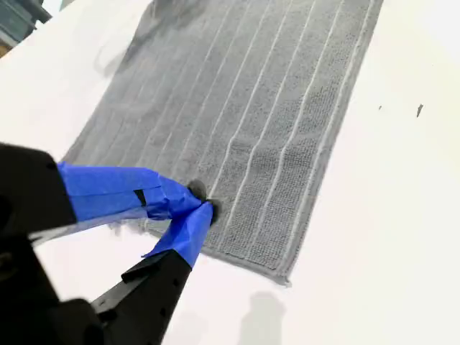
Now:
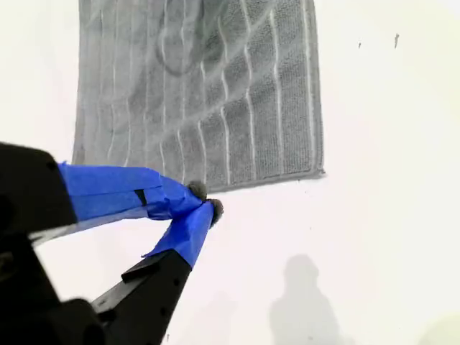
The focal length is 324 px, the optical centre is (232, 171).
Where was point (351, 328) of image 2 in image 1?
out of view
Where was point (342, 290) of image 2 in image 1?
out of view
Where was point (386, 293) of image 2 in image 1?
out of view
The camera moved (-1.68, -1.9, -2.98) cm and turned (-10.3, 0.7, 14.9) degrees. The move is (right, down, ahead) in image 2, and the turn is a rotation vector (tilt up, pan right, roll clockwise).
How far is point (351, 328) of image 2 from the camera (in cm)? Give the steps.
Match in image 1: out of view, so can't triangulate
Estimated depth ≈ 21.5 cm
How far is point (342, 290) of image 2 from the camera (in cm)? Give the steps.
Match in image 1: out of view, so can't triangulate
Estimated depth ≈ 22.1 cm
